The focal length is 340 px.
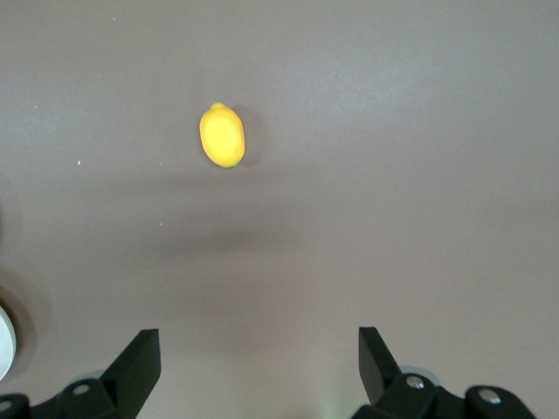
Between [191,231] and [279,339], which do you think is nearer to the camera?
[191,231]

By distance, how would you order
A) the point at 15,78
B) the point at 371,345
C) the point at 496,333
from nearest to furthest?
the point at 371,345, the point at 15,78, the point at 496,333

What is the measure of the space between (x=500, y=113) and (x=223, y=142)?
40.3 centimetres

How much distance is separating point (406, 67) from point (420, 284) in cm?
34.1

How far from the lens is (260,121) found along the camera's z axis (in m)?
0.51

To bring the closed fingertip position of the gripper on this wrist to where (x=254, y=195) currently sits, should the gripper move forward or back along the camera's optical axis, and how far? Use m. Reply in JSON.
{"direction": "forward", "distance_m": 0.371}

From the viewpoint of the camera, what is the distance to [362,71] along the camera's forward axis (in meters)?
0.48

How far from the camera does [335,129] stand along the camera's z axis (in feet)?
1.66

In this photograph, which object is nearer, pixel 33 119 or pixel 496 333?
pixel 33 119

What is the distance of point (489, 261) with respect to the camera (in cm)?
54.6

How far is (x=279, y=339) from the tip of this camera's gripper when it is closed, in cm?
46.4

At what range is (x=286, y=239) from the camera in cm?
55.1

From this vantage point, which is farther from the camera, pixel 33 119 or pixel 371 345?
pixel 33 119

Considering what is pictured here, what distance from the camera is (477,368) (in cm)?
59.6

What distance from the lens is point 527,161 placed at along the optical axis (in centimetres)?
50.4

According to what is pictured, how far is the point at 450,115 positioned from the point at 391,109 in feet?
0.28

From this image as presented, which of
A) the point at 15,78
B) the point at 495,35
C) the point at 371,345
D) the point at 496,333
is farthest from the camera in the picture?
the point at 496,333

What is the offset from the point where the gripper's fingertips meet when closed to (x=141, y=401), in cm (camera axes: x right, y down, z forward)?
(-4.3, 1.3, -3.6)

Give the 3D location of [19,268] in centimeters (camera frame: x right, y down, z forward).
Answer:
(-45.7, 10.0, 58.3)

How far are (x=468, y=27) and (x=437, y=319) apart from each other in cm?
45.5

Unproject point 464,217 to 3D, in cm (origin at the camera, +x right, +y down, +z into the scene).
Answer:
(28.8, 1.1, 53.0)

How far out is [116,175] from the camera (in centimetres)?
53.6

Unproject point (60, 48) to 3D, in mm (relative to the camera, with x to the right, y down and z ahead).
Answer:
(-325, -239, 492)

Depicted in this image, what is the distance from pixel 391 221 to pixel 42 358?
681 millimetres

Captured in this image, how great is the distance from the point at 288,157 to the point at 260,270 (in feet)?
0.63

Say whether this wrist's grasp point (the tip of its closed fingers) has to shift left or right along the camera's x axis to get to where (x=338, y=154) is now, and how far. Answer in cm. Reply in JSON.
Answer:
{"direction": "right", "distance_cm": 9.7}

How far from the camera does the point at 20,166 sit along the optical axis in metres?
0.54
